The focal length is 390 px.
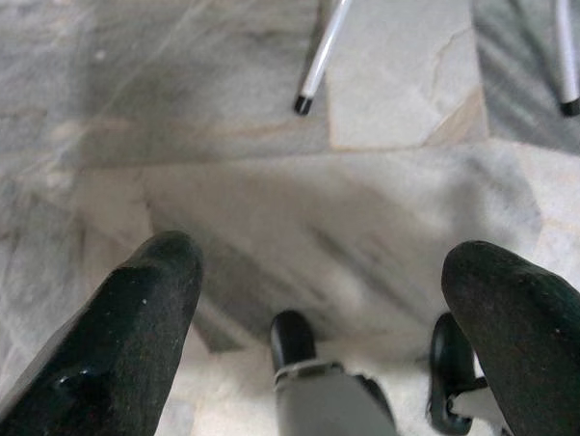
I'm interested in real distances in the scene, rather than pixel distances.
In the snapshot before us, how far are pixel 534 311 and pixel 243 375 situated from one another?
0.613 meters

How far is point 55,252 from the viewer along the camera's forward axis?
0.635 meters

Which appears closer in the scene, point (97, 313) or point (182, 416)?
point (97, 313)

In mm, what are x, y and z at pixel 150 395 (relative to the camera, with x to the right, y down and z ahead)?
(-25, 31, 69)

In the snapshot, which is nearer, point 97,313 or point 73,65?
point 97,313

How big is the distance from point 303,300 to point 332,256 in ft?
0.291

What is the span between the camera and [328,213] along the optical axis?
66.4 cm

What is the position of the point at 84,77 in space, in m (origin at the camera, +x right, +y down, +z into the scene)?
(-0.359, -0.246, 0.692)

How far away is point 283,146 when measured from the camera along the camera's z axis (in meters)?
0.675

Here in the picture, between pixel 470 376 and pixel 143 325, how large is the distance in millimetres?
641

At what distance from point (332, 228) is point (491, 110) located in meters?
0.363

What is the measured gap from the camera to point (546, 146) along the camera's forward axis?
0.696 m

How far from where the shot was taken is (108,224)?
64.4 centimetres

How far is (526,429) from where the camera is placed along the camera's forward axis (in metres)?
0.070

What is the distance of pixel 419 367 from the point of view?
633 mm

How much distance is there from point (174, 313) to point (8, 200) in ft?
2.385

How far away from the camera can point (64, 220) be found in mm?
645

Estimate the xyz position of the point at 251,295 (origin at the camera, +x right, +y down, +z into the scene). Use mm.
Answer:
(-61, 126, 638)

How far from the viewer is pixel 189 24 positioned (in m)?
0.705

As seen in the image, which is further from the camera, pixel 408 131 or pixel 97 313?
pixel 408 131
